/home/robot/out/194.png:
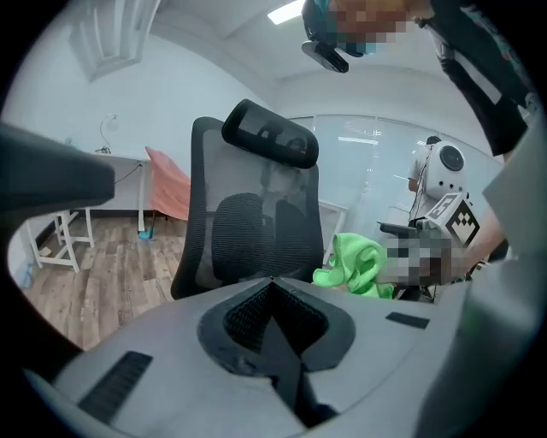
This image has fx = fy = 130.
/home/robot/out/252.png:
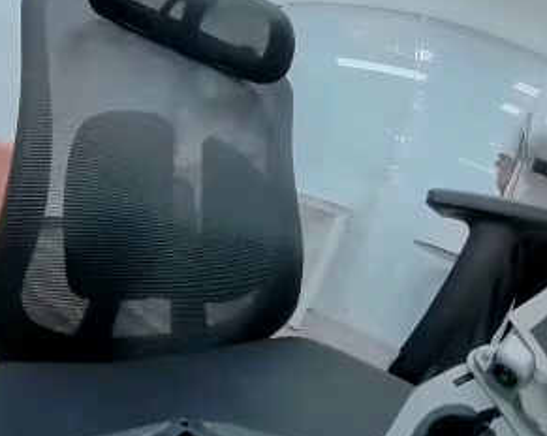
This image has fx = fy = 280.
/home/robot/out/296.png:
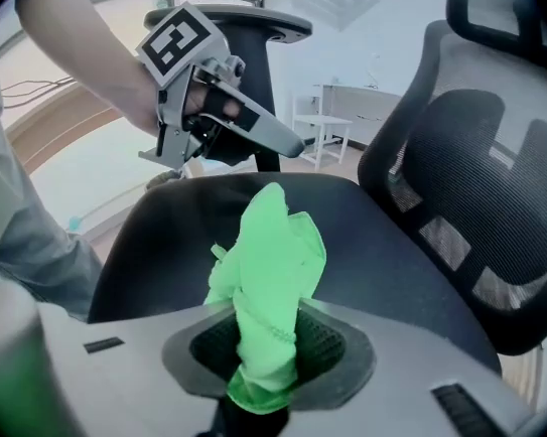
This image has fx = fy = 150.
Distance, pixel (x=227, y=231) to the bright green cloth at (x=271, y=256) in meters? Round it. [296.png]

~0.1 m

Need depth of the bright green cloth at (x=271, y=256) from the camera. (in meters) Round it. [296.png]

I'd say 0.1 m.

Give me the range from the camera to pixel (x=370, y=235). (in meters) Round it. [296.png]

Roughly 0.2 m.

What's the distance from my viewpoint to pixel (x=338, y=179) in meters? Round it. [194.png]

That's 2.0 m.

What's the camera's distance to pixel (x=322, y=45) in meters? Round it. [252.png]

2.4 m or so.

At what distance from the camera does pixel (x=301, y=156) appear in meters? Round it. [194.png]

It's roughly 0.5 m from the lens.

